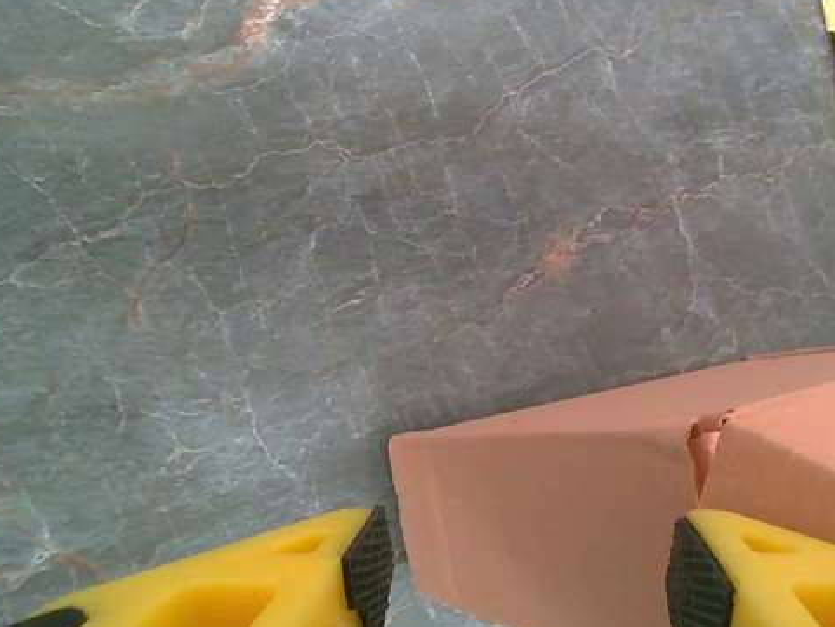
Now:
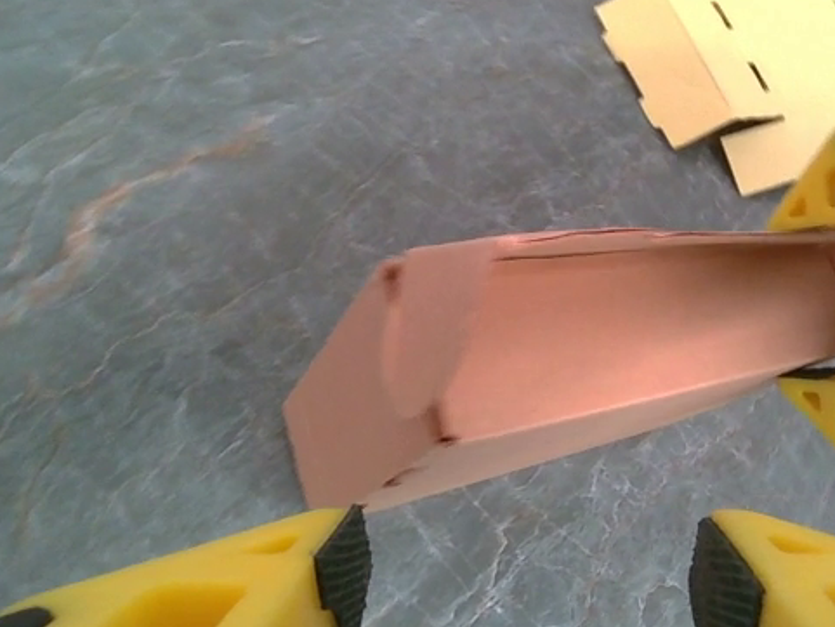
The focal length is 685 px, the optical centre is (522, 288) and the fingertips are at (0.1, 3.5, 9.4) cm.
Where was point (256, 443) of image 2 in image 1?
[373, 308]
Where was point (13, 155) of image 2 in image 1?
out of view
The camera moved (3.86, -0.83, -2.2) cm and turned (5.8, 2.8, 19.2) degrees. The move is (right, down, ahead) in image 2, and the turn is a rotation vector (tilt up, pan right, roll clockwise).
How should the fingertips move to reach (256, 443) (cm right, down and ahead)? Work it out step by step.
In image 1: (373, 308)
Lens distortion: small
Without the rotation = (373, 308) rotated by (-5.8, -2.8, -19.2) degrees = (363, 432)
Disparity in x = 363 - 256 = 107 px
Pixels from centre = 363 - 522 = -159 px
Depth = (focal length · move right - pixels from centre · move ahead) / disparity = (685 · 3.86 - (-159) · (-2.2)) / 107 = (2644.1 - 349.8) / 107 = 2294.3 / 107 = 21.4 cm
Right of the camera = (x - centre x) · depth / focal length = (256 - 522) · 21.4 / 685 = -8.3 cm
Down from the camera = (y - centre y) · depth / focal length = (443 - 288) · 21.4 / 685 = 4.8 cm
From the fingertips = (right, down, depth) - fingertips = (-8.3, 4.8, 21.4) - (0.1, 3.5, 9.4) = (-8.4, 1.3, 12.0) cm
Between the fingers? no
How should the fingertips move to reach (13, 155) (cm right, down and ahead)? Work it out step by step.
In image 1: out of view, so can't triangulate
Estimated depth ≈ 21.4 cm
Right of the camera ≈ -16.1 cm
Down from the camera ≈ -4.2 cm
From the fingertips = (right, down, depth) - fingertips = (-16.1, -4.2, 21.4) - (0.1, 3.5, 9.4) = (-16.2, -7.7, 12.0) cm
Between the fingers? no
